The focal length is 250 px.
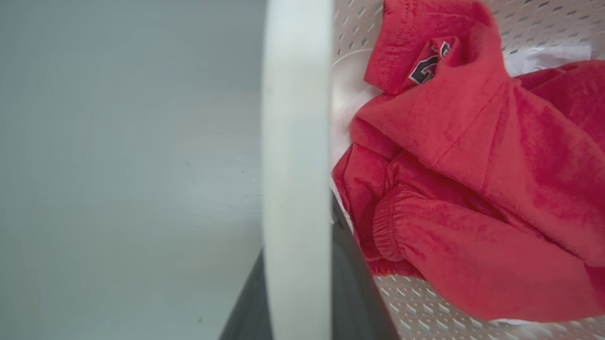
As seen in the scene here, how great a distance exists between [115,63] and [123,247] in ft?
0.499

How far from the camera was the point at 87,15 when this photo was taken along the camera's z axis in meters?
0.212

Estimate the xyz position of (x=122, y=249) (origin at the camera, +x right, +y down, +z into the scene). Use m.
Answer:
(-0.143, 0.063, 0.196)

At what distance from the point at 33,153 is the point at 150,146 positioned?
0.095m

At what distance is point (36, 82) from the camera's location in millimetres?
204

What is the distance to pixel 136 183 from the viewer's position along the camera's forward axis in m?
0.202

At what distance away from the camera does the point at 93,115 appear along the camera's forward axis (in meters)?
0.204

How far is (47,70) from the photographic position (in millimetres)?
206

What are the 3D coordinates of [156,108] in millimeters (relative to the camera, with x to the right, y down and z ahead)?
(-120, -51, 210)

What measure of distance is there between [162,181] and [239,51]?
12.6 cm

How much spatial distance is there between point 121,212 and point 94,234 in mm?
27

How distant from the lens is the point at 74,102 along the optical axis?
0.204 m

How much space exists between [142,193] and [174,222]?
35 millimetres

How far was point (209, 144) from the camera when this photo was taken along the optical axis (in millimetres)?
209

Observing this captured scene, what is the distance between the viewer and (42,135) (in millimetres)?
200

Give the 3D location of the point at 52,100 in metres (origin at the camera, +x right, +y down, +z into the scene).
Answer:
(-0.205, -0.058, 0.204)

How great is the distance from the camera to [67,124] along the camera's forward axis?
0.202 meters

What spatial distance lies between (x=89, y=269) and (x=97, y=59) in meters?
0.172
